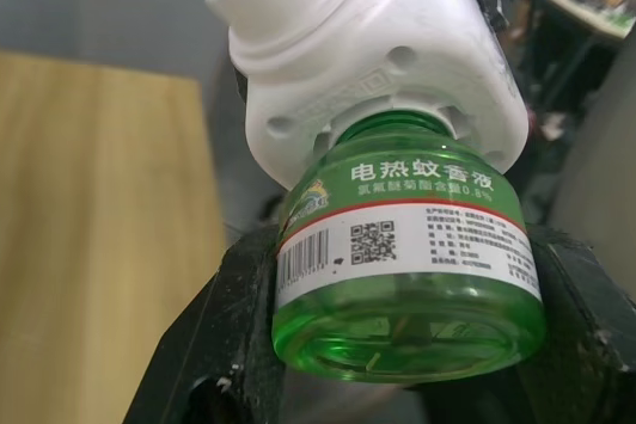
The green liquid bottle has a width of 3.8 centimetres.
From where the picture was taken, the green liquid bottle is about 5.9 centimetres away.
